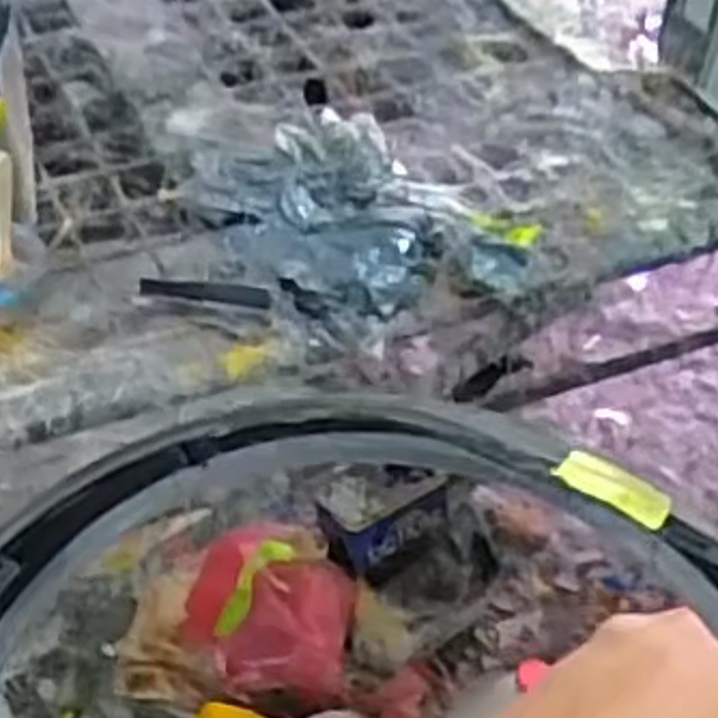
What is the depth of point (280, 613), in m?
1.52
